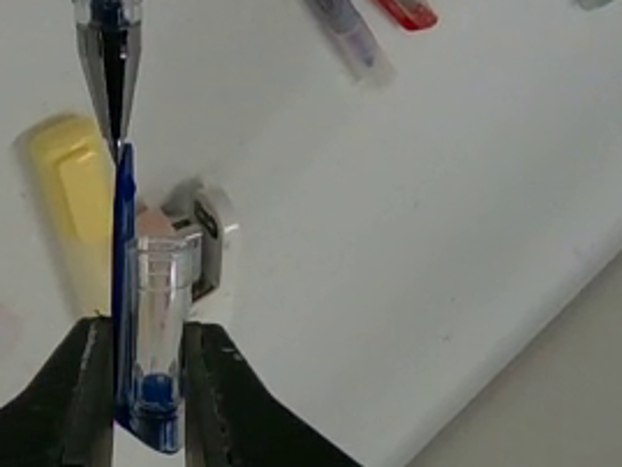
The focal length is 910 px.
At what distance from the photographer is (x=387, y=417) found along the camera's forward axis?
579 millimetres

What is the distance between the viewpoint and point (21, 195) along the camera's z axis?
0.305m

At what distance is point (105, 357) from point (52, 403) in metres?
0.021

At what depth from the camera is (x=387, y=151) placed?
1.366ft

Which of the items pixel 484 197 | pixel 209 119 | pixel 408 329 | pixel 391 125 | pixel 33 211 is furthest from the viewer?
pixel 408 329

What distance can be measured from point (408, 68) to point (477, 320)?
0.730ft

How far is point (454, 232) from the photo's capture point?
19.33 inches

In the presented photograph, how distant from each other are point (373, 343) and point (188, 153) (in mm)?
208

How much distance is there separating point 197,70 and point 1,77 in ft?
0.244

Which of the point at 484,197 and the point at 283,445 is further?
the point at 484,197

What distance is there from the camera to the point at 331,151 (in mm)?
394

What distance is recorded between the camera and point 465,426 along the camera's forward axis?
2.101 ft

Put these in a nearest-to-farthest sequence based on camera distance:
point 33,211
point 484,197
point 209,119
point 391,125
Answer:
1. point 33,211
2. point 209,119
3. point 391,125
4. point 484,197

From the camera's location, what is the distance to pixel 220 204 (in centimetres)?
34.9

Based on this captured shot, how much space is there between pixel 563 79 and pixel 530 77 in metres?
0.026

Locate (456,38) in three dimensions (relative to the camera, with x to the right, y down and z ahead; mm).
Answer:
(60, -82, 398)

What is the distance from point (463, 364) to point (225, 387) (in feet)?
1.645

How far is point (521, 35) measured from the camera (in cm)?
42.4

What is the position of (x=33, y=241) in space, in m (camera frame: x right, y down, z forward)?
(-0.101, 0.003, 0.321)

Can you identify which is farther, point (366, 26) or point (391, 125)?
point (391, 125)

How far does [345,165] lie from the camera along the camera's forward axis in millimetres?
405

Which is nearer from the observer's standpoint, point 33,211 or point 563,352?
point 33,211

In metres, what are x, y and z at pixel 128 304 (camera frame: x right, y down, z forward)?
(-0.028, 0.011, 0.139)
